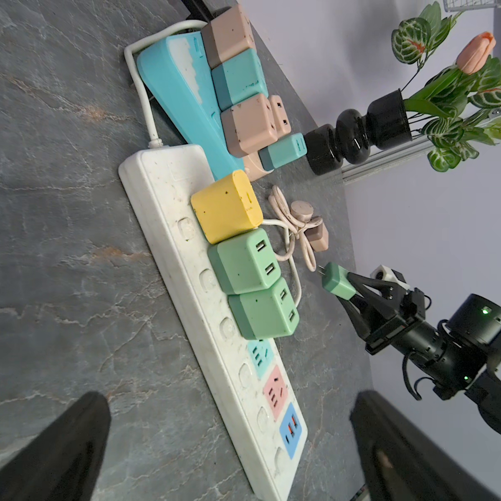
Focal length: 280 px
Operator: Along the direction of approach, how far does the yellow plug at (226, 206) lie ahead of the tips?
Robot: Around 136 millimetres.
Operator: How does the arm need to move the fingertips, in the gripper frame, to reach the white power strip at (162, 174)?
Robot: 47 millimetres to the left, 38 millimetres up, 148 millimetres forward.
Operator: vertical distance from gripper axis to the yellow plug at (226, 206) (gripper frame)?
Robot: 19 millimetres up.
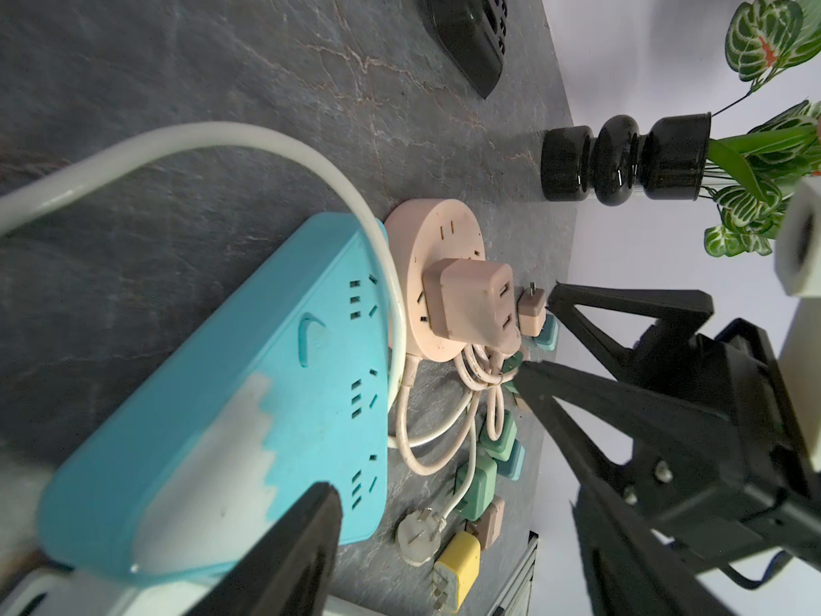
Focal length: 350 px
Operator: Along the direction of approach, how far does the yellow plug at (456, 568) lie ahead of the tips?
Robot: Around 111 millimetres.
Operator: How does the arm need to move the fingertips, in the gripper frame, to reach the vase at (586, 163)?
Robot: 171 millimetres to the right, 39 millimetres up, 403 millimetres forward.
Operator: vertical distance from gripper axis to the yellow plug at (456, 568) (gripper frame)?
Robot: 244 millimetres down.
